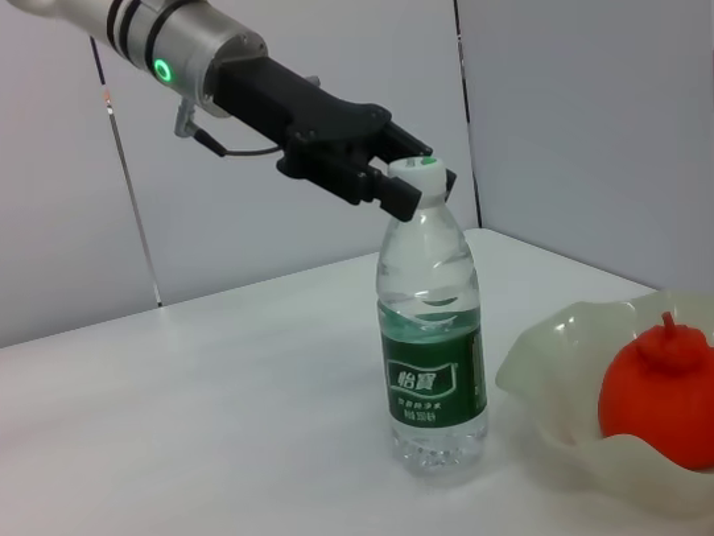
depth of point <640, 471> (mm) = 396
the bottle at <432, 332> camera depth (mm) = 452
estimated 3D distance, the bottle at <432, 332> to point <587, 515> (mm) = 129
